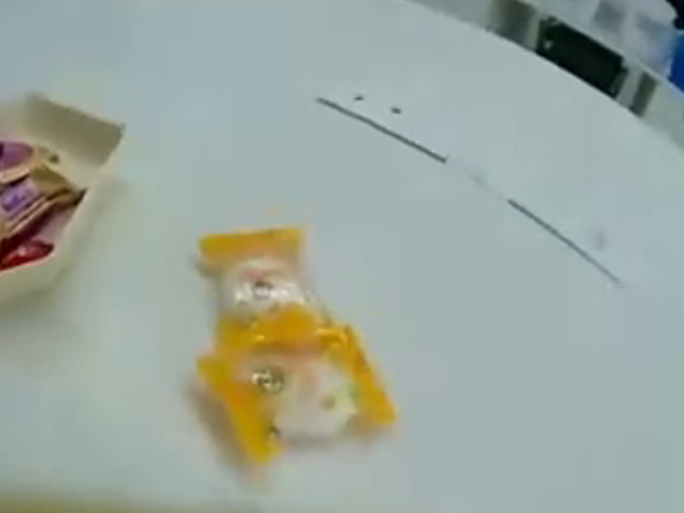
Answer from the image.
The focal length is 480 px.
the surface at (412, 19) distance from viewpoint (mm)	740
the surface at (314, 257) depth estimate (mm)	251
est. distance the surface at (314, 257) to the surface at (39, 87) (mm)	324
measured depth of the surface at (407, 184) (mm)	324
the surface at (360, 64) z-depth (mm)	491
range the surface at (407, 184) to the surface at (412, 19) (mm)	555
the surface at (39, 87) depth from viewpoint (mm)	363
